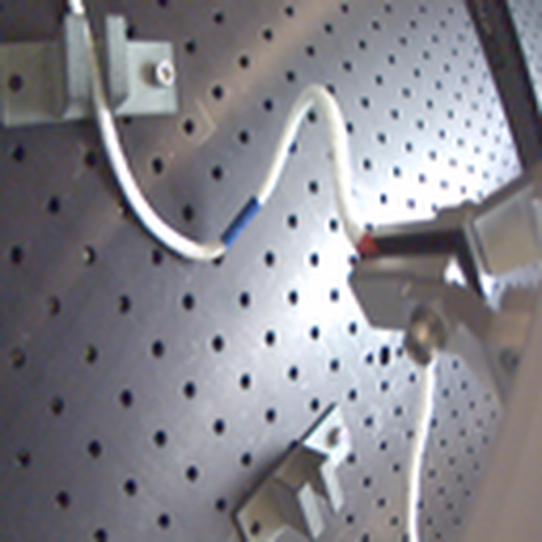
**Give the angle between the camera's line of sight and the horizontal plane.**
About 54°.

